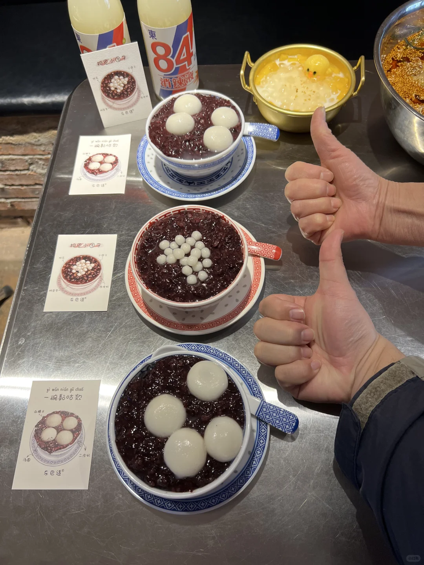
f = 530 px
Input: In this picture, how far from the camera is the red patterned saucer at pixel (207, 313), in cm? Answer in a sentence.
Output: Along the camera's viewing axis, the red patterned saucer at pixel (207, 313) is 55.5 cm out.
Input: please estimate depth for the illustrated menu card at pixel (58, 435)
Report lengths in cm. Answer in a sentence.
Output: The z-distance from the camera to the illustrated menu card at pixel (58, 435) is 52.6 cm.
Input: What's the spatial distance between the surface at (197, 277) and the gold metal pot at pixel (290, 115), in cm? Answer in a sentence.
Output: The gold metal pot at pixel (290, 115) lies at a distance from the surface at (197, 277) of about 24.5 cm.
Input: Work out how much farther the gold metal pot at pixel (290, 115) lies from the camera than the bowl of purple black rice porridge at pixel (198, 418) does. Report lengths in cm. Answer in a sentence.
Output: Measured from the camera, the gold metal pot at pixel (290, 115) sits behind the bowl of purple black rice porridge at pixel (198, 418) by 17.2 cm.
Input: The red patterned saucer at pixel (207, 313) to the bowl of purple black rice porridge at pixel (198, 418), how far, in cm? Answer in a sentence.
Output: The red patterned saucer at pixel (207, 313) and the bowl of purple black rice porridge at pixel (198, 418) are 12.7 cm apart.
